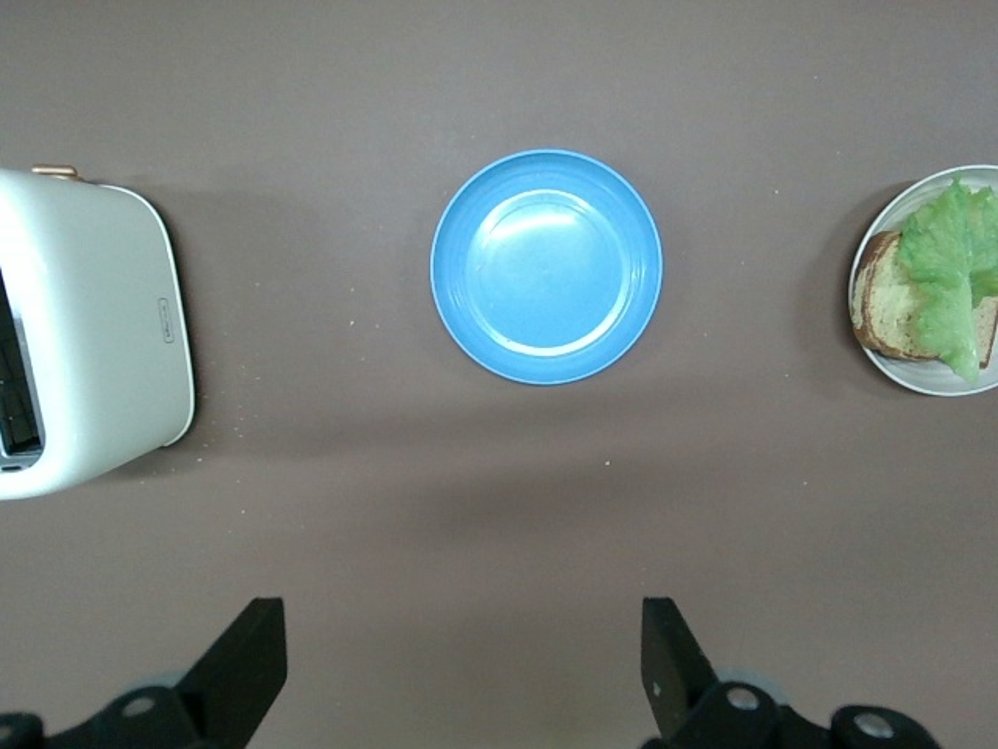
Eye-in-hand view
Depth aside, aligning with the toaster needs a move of 27.4 cm to the left and 6.0 cm up.
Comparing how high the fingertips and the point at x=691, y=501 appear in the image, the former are lower.
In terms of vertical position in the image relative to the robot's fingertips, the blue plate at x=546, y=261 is further up.
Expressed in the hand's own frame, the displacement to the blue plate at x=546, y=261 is 4.7 cm to the right, 13.5 cm up and 38.0 cm forward.
